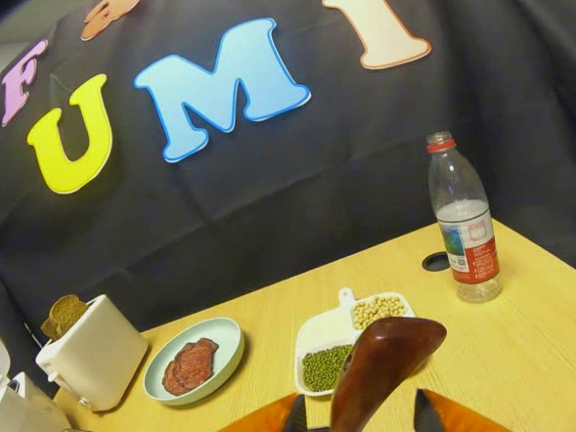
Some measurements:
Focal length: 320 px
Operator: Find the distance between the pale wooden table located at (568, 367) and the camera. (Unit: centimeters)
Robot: 15.2 cm
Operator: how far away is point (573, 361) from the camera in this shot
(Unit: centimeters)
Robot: 15.3 cm
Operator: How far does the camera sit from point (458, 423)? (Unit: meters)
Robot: 0.080 m
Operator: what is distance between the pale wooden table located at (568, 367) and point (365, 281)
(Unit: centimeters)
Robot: 33.2 cm
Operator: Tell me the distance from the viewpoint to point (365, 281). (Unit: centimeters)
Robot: 46.4 cm
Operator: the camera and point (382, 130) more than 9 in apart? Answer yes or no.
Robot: Yes
